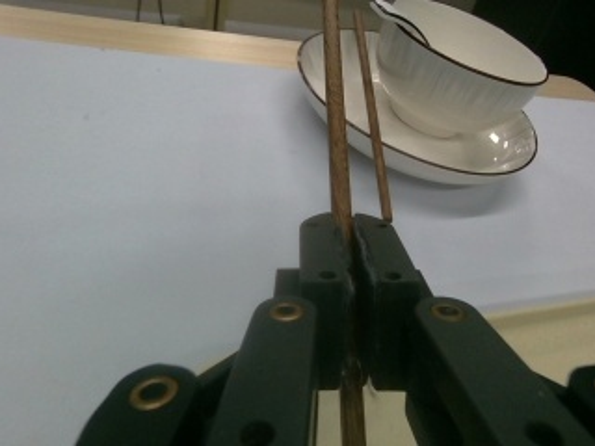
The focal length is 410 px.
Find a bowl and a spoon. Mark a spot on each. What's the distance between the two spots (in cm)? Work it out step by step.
Bowl: pixel (462, 80), depth ≈ 23.4 cm
Spoon: pixel (402, 21), depth ≈ 22.9 cm
Gap across the image ≈ 4.8 cm
Depth gap = 23.4 − 22.9 = 0.5 cm
Total distance = √(gap across the image² + depth gap²) = √(4.8² + 0.5²) = 4.8 cm
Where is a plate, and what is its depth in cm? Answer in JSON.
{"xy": [471, 158], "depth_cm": 28.9}
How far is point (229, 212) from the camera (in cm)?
21.0
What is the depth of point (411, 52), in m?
0.241
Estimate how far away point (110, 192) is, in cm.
19.9
